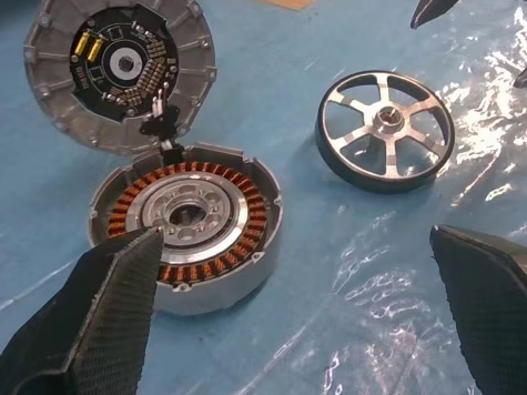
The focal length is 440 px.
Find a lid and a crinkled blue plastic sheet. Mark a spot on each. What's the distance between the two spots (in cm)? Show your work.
Lid: at (118, 34), depth ≈ 20.8 cm
Crinkled blue plastic sheet: at (334, 367), depth ≈ 19.1 cm
Difference across the image ≈ 18.3 cm
Depth difference = 20.8 − 19.1 = 1.7 cm
Total distance = √(difference across the image² + depth difference²) = √(18.3² + 1.7²) = 18.4 cm
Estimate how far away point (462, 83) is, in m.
0.335
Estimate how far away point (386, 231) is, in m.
0.242
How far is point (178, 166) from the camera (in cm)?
23.4
